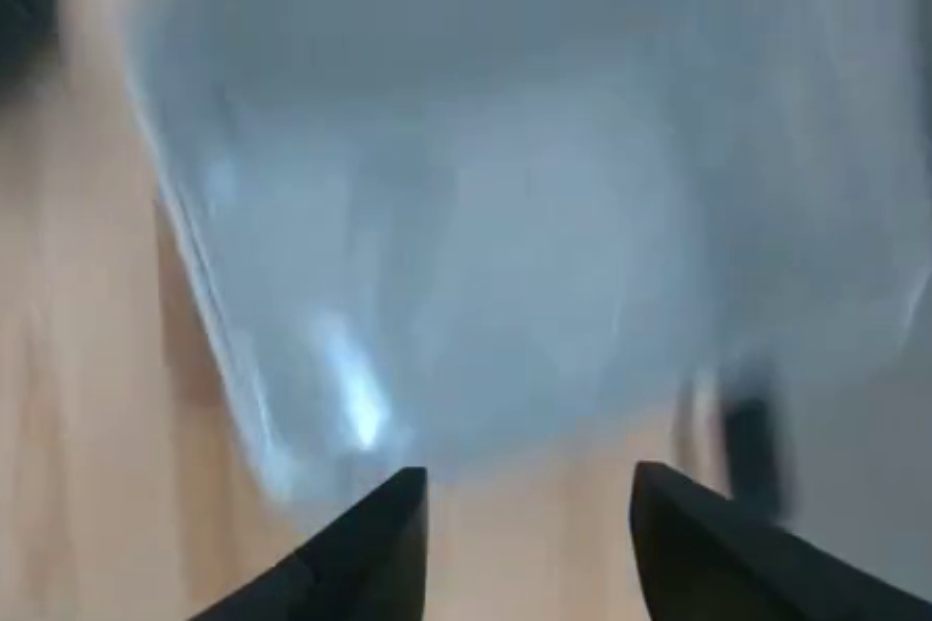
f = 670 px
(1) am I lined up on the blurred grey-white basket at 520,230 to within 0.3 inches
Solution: no
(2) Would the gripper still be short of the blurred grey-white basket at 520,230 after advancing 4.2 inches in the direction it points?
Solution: yes
